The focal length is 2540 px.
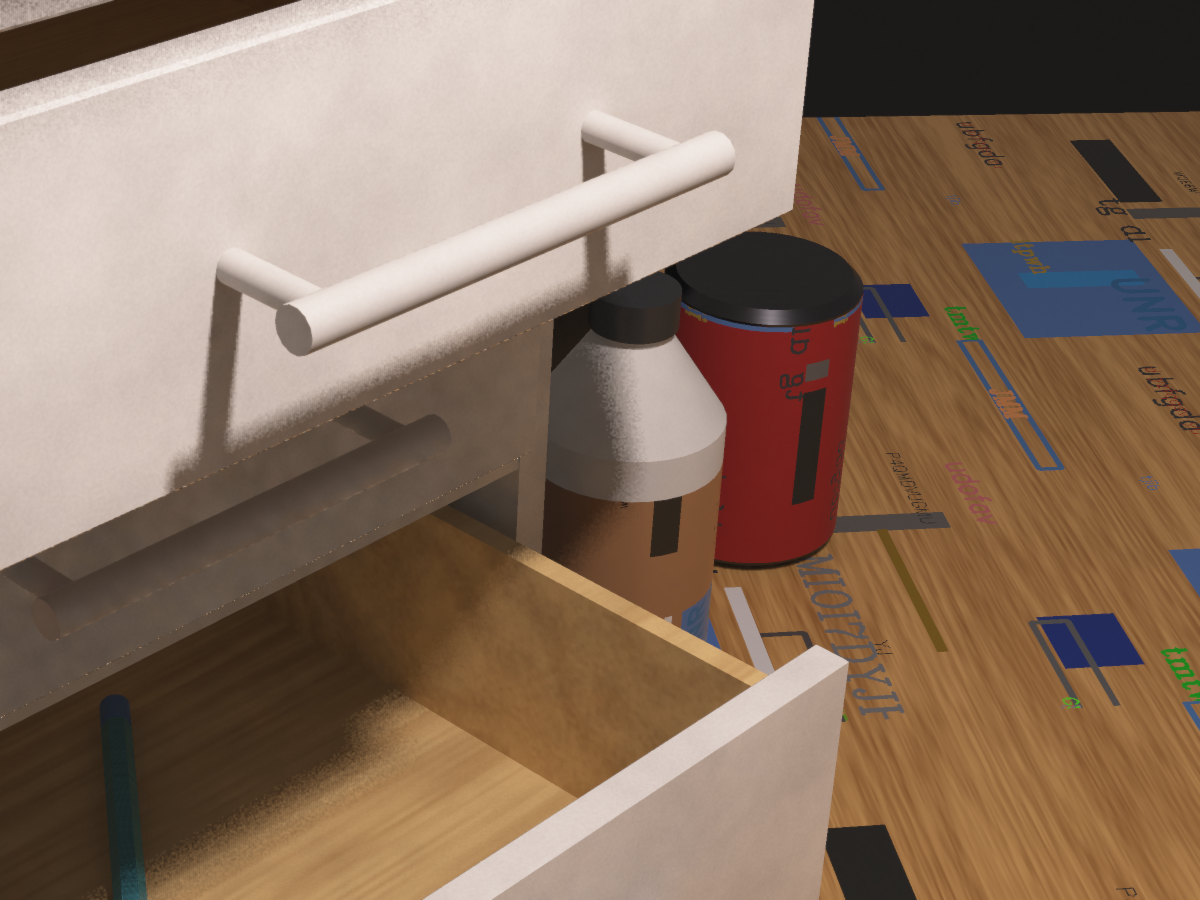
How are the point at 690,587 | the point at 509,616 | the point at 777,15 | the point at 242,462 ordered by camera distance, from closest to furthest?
1. the point at 777,15
2. the point at 242,462
3. the point at 509,616
4. the point at 690,587

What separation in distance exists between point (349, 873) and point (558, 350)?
0.312 metres

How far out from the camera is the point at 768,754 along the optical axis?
708 millimetres

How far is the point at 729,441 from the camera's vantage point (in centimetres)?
93.5

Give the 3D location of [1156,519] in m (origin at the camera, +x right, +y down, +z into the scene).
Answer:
(0.222, 0.028, 1.015)

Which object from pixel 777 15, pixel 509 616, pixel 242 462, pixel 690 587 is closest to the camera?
pixel 777 15

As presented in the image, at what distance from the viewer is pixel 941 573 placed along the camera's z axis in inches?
38.22

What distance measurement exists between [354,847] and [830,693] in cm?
16.3

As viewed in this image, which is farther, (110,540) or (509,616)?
(509,616)

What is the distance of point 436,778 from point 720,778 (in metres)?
0.153

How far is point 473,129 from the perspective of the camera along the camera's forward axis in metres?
0.567

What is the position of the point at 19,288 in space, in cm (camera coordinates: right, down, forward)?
(-11.0, -3.1, 48.4)

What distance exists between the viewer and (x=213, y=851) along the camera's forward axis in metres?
0.780

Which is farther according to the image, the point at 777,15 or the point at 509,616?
the point at 509,616

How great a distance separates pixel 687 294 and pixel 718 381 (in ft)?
0.110

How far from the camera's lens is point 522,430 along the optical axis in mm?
775

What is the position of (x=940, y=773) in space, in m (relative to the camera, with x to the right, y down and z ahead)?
(0.115, 0.109, 0.861)

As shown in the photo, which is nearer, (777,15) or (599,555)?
(777,15)

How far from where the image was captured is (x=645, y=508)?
0.830 m

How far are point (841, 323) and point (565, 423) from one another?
0.466 feet

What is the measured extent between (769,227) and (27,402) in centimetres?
77.0

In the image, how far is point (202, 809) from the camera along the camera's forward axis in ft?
2.615

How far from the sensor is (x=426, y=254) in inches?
20.57
